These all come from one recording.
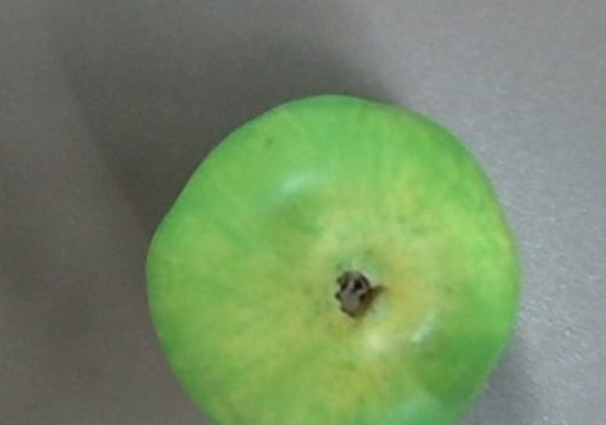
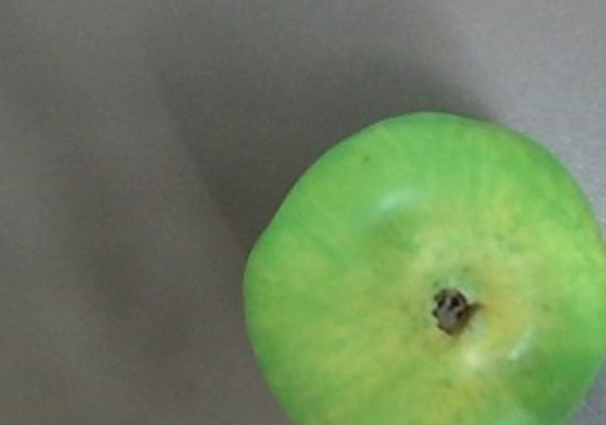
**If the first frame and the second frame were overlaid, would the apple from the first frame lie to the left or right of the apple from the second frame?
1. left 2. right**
1

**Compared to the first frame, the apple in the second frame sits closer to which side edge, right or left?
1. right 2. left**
1

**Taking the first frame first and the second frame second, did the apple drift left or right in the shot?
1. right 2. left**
1

